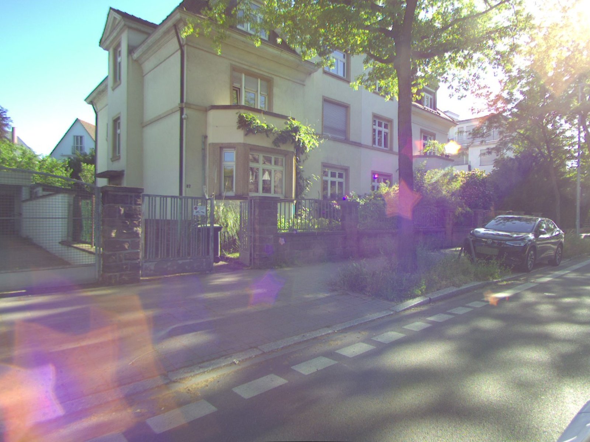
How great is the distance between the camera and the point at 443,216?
15.9 m

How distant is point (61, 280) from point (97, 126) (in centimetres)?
1854

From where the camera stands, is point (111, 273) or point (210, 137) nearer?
point (111, 273)

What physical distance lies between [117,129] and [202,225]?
1005 centimetres

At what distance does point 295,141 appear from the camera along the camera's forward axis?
577 inches

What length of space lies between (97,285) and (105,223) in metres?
1.14

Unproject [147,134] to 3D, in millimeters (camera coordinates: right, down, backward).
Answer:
(-6372, -3611, -16038)

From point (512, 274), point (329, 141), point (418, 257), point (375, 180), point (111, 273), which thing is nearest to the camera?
point (111, 273)

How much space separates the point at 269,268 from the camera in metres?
9.07

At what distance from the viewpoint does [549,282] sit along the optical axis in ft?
27.9

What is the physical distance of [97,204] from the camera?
23.0 ft

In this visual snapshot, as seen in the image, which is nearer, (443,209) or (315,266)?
(315,266)

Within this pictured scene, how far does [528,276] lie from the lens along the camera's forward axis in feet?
31.3

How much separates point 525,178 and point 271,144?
2226 cm

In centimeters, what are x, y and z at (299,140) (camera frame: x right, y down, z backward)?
(20, -312, -1469)

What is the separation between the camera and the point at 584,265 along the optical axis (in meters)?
11.7

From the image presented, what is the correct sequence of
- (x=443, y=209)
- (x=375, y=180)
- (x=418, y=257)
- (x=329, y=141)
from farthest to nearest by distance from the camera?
(x=375, y=180) > (x=329, y=141) > (x=443, y=209) > (x=418, y=257)

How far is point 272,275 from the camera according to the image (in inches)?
324

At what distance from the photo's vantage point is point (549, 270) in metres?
10.4

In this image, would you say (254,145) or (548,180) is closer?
(254,145)

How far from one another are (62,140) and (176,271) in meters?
57.1

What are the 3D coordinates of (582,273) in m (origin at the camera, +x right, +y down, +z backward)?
(8.13, 1.41, -10.06)

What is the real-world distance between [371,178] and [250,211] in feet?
40.6
